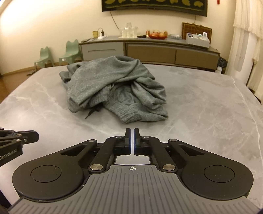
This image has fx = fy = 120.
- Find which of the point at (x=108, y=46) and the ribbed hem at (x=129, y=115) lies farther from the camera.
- The more distant is the point at (x=108, y=46).
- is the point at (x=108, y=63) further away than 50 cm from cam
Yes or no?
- no
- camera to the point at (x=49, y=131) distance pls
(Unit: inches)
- The point at (x=49, y=131) sits about 10.0 in away.
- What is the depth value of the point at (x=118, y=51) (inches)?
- The camera is 54.7 in from the point at (x=118, y=51).
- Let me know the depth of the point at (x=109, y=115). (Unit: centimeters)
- Roughly 29.9 cm.
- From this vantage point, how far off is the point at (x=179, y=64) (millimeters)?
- 1333 mm or so.
